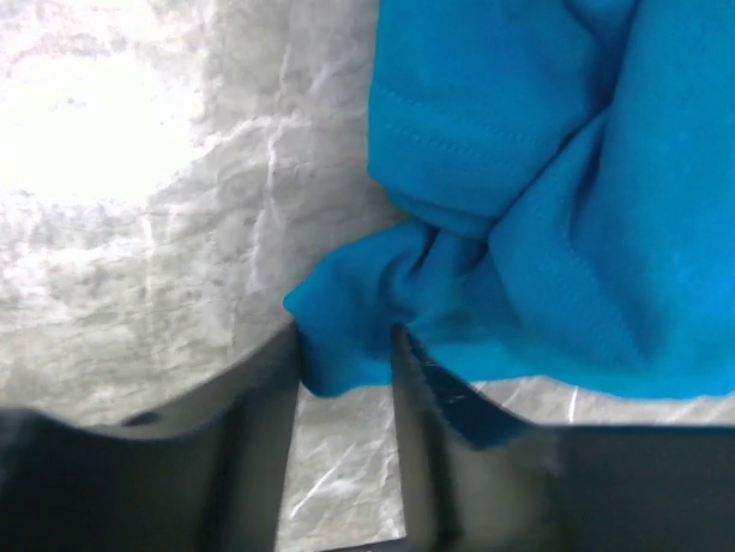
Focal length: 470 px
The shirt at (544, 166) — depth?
4.5 inches.

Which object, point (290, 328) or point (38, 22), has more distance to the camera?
Point (290, 328).

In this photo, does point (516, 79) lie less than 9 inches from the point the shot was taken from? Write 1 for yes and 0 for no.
1

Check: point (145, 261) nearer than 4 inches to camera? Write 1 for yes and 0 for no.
0

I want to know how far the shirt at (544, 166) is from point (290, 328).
3.2 inches.

